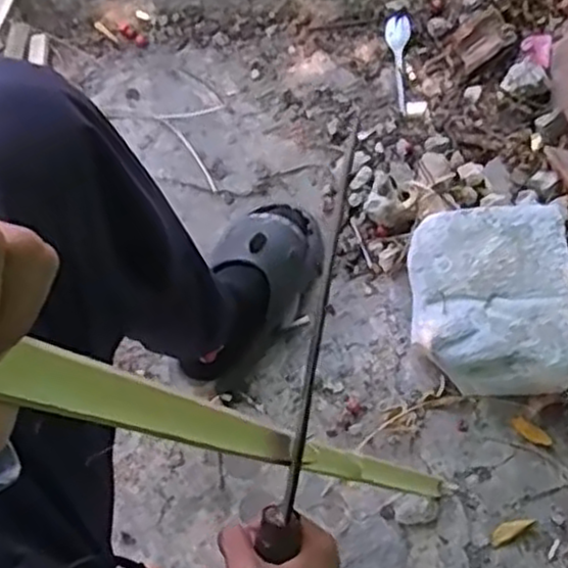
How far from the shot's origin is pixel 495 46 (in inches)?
43.11

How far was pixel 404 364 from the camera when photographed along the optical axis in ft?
3.174

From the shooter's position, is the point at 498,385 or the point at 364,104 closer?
the point at 498,385

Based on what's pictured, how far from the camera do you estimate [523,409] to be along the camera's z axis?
90.9 centimetres

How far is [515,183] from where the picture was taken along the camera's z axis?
39.62 inches

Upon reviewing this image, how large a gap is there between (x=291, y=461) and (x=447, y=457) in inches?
17.89

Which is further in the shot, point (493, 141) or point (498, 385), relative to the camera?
point (493, 141)

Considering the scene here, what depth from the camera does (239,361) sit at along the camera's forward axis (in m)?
0.967

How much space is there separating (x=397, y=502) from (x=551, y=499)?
7.59 inches

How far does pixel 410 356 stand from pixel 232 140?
41.5cm

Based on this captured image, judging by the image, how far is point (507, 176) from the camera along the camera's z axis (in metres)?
1.013

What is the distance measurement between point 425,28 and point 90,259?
0.773 m

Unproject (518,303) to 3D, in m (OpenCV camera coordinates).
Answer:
(0.286, 0.024, 0.869)

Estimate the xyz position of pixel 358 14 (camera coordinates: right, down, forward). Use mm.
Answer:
(118, -407, 1165)

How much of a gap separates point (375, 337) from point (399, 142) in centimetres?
28.7

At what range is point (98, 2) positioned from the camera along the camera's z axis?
3.952ft

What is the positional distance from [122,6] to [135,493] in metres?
0.731

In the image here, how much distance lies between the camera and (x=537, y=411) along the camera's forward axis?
0.911 metres

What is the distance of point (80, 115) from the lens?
509 millimetres

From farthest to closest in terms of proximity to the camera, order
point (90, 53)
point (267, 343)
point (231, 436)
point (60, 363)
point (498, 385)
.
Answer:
point (90, 53) → point (267, 343) → point (498, 385) → point (231, 436) → point (60, 363)

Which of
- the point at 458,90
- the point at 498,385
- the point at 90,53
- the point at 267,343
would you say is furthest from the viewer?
the point at 90,53

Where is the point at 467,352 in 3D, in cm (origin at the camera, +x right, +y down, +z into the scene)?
(22.2, 8.3, 86.3)

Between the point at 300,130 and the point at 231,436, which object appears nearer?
the point at 231,436
